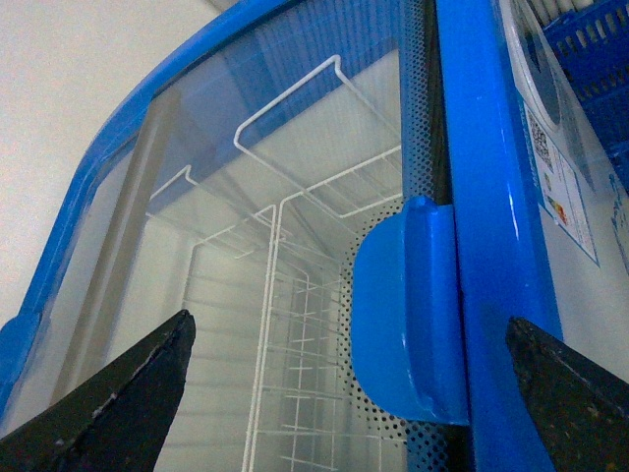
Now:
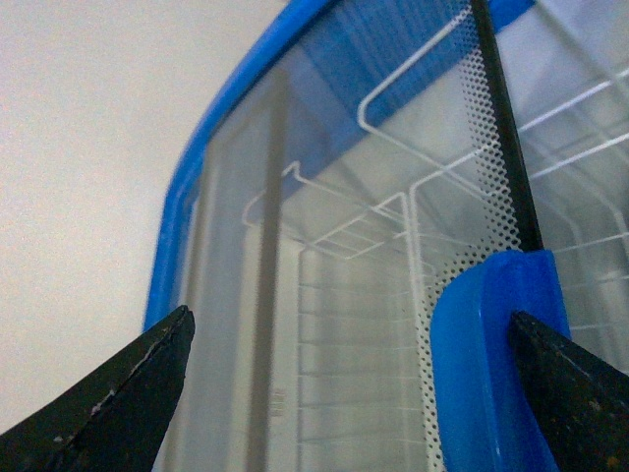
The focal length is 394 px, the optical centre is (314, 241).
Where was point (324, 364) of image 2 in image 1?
[199, 347]
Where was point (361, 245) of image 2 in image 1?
[248, 247]
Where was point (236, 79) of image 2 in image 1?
[143, 88]
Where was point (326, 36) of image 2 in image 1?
[212, 73]
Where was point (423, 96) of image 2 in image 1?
[281, 132]
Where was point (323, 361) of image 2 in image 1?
[199, 345]
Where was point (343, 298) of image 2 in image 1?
[228, 292]
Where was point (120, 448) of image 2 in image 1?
on the gripper
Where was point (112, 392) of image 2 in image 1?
on the gripper
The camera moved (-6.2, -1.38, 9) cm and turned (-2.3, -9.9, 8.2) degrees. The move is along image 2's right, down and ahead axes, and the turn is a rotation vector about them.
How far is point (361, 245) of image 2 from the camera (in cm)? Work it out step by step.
Match in image 1: (248, 247)
Lens distortion: small
Corrected for the turn = (248, 247) rotated by (2.3, 9.9, -8.2) degrees = (317, 236)
Shift in x = 317 - 361 = -44 px
Pixels from centre = 317 - 314 = 3 px
Depth = (focal length × move right - pixels from centre × move ahead) / shift = (394 × (-6.2) - 3 × 9) / (-44) = (-2442.8 - 27) / (-44) = -2469.8 / (-44) = 56.1 cm
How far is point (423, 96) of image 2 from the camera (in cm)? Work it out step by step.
Match in image 1: (281, 132)
Lens distortion: small
Corrected for the turn = (281, 132) rotated by (2.3, 9.9, -8.2) degrees = (333, 116)
Shift in x = 333 - 423 = -90 px
Pixels from centre = 333 - 314 = 19 px
Depth = (focal length × move right - pixels from centre × move ahead) / shift = (394 × (-6.2) - 19 × 9) / (-90) = (-2442.8 - 171) / (-90) = -2613.8 / (-90) = 29.0 cm
